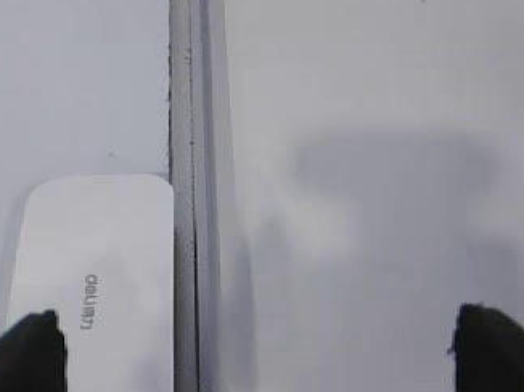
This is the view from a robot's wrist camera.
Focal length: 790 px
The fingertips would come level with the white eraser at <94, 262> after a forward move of 16.4 cm.
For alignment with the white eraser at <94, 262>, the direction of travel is left.
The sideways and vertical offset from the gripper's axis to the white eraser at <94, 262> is 5.9 cm to the left and 7.5 cm down.
